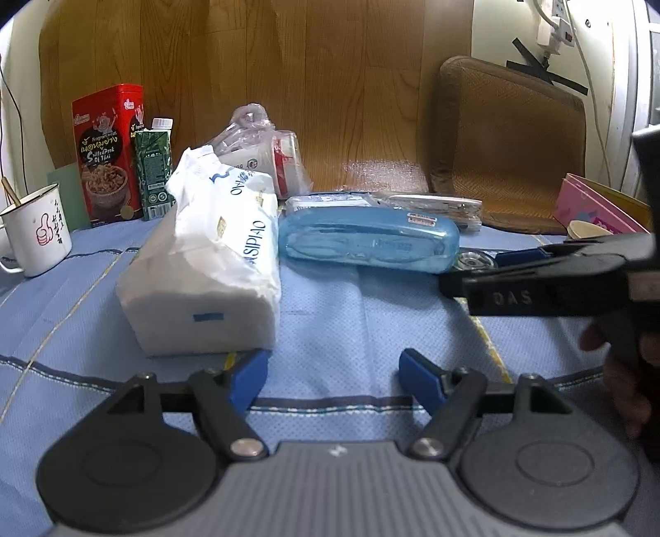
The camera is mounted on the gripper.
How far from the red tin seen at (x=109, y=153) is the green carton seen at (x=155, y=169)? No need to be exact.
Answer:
About 3 inches, straight-line.
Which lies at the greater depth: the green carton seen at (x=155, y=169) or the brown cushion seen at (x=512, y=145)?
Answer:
The brown cushion is farther.
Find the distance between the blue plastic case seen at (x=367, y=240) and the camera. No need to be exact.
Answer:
Approximately 9 inches.
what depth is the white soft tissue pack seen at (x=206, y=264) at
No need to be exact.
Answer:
5 inches or so.
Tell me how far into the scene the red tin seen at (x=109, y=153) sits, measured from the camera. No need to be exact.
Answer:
I'd say 11 inches.
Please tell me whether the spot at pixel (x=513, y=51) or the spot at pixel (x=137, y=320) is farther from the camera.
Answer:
Looks like the spot at pixel (x=513, y=51).
